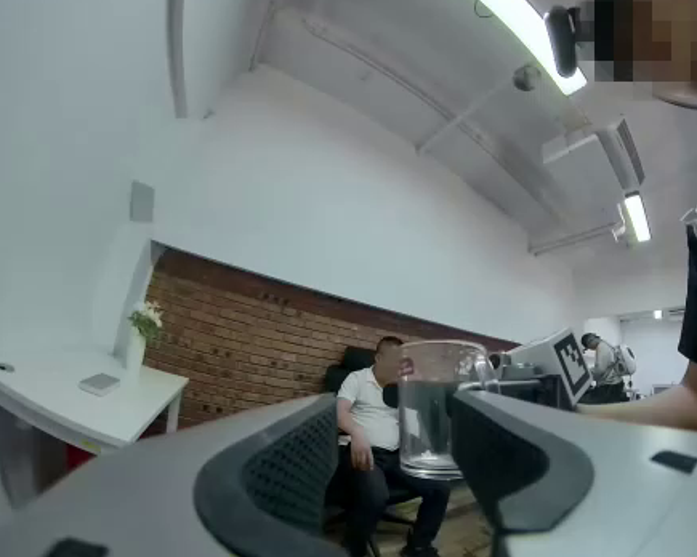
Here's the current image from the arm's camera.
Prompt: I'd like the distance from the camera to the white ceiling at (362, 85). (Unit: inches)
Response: 67.4 in

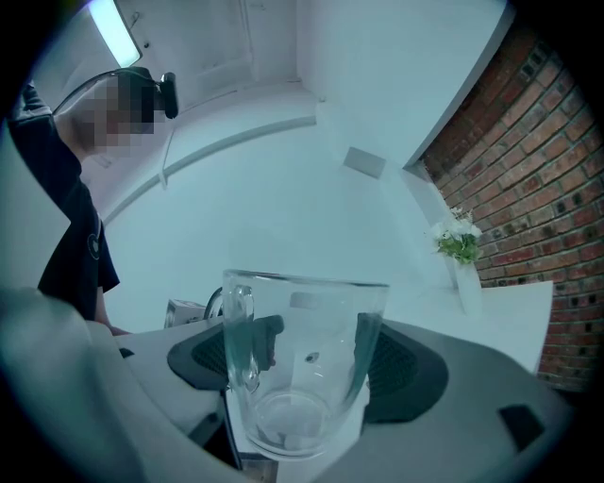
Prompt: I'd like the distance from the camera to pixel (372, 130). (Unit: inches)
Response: 26.7 in

